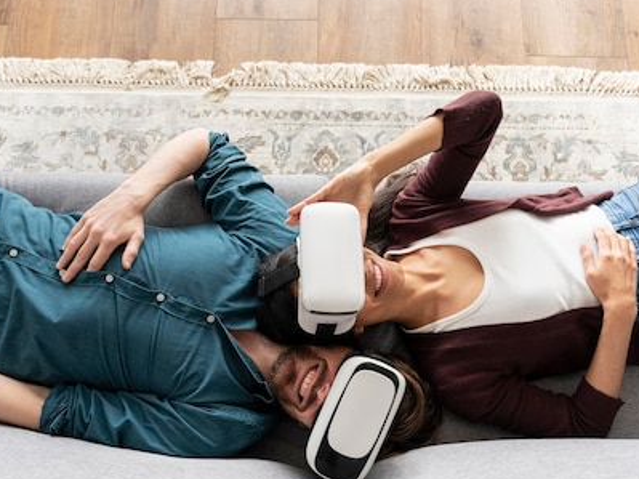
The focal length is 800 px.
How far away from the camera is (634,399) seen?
4.57 feet

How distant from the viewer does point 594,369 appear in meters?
1.33

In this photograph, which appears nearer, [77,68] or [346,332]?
[346,332]

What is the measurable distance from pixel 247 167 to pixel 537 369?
24.2 inches

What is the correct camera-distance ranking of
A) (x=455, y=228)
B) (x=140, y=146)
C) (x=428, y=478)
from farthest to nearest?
1. (x=140, y=146)
2. (x=455, y=228)
3. (x=428, y=478)

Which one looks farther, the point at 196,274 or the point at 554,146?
the point at 554,146

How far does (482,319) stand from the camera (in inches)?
53.0

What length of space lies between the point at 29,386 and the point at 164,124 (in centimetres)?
78

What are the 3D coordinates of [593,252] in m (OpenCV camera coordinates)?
(0.47, 0.02, 1.39)

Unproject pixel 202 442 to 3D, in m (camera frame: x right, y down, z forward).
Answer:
(-0.18, 0.32, 1.27)

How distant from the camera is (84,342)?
51.2 inches

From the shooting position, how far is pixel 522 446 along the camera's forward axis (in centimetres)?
125

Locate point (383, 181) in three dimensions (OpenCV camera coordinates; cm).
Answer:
(12, -11, 152)

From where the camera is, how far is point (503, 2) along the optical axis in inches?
79.6

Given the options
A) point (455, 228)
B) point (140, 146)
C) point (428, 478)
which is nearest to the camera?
point (428, 478)

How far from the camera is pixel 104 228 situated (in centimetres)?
133

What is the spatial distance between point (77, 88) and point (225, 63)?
14.1 inches

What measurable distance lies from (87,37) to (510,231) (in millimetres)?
1175

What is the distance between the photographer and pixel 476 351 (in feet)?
4.37

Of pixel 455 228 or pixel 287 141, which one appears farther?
pixel 287 141

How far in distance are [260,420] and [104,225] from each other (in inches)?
16.3

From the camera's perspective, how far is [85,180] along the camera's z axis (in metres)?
1.50

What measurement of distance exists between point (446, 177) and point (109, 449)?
0.72 meters
